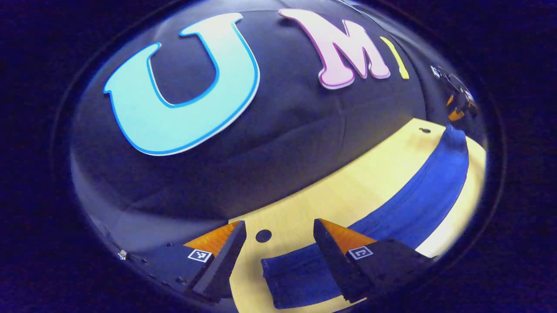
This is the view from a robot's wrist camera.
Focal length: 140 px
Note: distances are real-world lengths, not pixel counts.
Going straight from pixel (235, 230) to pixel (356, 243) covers 10.9 cm.
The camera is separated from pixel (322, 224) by 12.1 cm.
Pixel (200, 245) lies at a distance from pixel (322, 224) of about 11.4 cm.
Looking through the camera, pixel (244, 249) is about 30.6 cm away.
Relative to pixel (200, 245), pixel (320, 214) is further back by 25.4 cm.
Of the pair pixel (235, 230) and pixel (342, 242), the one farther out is pixel (235, 230).
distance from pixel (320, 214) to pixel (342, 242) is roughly 27.4 cm
